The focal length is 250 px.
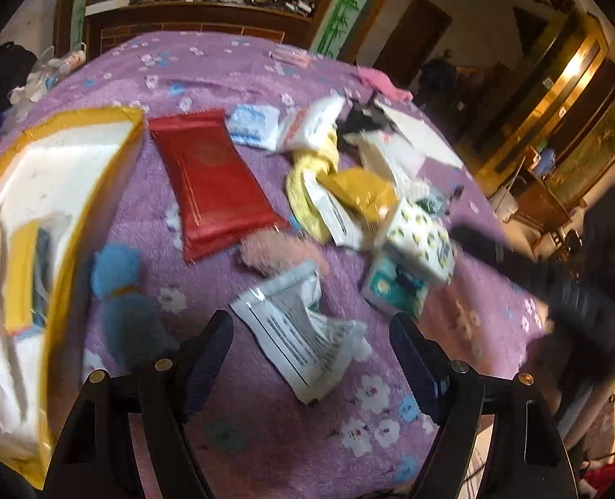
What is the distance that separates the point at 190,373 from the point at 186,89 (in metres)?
0.351

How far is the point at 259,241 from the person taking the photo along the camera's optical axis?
15.7 cm

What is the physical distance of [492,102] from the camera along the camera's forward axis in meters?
1.460

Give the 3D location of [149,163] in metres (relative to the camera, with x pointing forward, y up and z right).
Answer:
(0.194, 0.081, -0.148)

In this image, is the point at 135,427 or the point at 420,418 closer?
the point at 135,427

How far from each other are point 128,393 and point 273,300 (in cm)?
11.2

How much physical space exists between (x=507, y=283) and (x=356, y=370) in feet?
0.994

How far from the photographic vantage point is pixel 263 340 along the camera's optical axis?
5.84 inches

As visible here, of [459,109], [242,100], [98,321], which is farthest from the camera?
[459,109]

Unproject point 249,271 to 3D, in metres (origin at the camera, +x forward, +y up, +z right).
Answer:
(0.176, -0.015, -0.041)

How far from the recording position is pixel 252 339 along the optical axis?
14.9cm

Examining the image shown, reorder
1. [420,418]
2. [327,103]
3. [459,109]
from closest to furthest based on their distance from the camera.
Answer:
[420,418]
[327,103]
[459,109]

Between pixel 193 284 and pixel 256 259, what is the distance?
0.048 m

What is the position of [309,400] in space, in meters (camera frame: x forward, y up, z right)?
(0.134, -0.092, 0.001)

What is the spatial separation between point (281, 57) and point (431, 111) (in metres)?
2.930

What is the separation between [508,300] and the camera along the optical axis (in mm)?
269

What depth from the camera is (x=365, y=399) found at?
0.143 metres

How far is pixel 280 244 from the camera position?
0.161m

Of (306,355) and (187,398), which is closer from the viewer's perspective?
(187,398)

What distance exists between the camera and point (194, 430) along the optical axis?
102 millimetres

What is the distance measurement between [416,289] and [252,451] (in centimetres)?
17.0

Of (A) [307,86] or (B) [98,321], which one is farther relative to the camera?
(A) [307,86]

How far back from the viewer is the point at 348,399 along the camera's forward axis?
14.0cm
